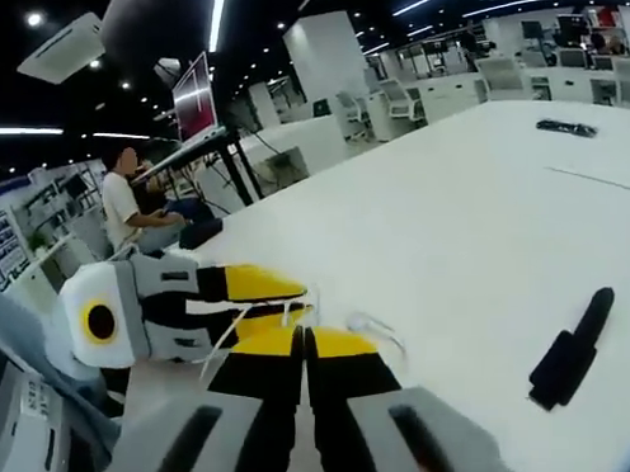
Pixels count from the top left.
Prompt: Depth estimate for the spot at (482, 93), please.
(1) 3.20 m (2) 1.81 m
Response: (2) 1.81 m

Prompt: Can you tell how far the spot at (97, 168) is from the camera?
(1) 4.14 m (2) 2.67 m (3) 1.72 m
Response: (1) 4.14 m

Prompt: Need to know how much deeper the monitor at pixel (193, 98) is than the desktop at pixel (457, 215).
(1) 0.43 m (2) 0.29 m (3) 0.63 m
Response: (1) 0.43 m

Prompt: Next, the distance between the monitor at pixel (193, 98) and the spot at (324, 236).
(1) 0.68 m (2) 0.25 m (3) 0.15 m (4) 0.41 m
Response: (1) 0.68 m

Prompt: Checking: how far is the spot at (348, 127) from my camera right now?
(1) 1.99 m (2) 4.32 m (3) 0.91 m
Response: (2) 4.32 m

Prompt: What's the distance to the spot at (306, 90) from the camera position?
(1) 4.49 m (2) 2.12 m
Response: (1) 4.49 m

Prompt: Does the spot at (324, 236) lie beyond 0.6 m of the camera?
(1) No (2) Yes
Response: (1) No

